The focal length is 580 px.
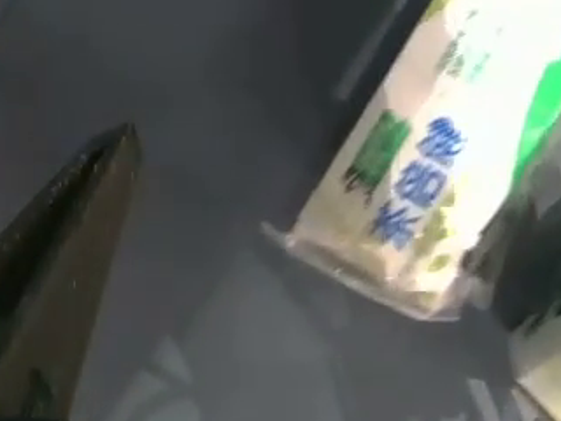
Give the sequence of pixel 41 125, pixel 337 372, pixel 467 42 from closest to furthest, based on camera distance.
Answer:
1. pixel 467 42
2. pixel 337 372
3. pixel 41 125

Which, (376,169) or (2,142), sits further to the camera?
(2,142)

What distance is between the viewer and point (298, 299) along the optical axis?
180 mm

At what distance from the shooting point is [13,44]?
8.69 inches

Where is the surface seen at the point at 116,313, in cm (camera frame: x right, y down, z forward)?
(-5.7, 3.5, 20.4)

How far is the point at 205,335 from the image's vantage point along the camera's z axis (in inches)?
7.55

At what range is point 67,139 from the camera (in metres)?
0.21

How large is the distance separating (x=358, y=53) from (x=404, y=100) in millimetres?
64

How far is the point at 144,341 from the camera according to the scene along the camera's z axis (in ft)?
0.66

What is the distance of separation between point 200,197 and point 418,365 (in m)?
0.09

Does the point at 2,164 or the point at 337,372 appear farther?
the point at 2,164

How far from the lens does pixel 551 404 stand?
11.2 cm

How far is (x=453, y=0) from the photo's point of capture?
0.381ft

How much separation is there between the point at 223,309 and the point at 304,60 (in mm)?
85

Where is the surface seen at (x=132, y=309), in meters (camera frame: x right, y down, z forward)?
(-0.051, 0.034, 0.202)

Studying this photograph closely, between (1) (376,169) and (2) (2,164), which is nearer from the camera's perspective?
(1) (376,169)

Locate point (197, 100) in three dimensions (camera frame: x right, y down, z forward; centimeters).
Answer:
(-2.8, -3.7, 19.5)

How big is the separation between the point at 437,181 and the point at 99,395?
5.84 inches

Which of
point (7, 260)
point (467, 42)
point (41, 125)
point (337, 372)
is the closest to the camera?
point (7, 260)

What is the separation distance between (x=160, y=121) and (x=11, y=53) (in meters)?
0.07

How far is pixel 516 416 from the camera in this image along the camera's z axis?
0.515 feet

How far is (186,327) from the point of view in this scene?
7.66 inches

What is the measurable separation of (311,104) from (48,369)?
0.12m
